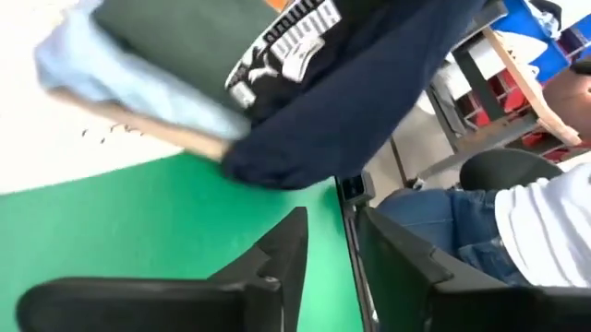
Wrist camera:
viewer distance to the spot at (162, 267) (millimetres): 279
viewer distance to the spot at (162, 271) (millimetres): 277
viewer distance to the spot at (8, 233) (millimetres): 223
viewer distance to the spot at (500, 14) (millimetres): 1683
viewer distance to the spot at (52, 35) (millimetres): 276
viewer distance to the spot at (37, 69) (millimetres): 277
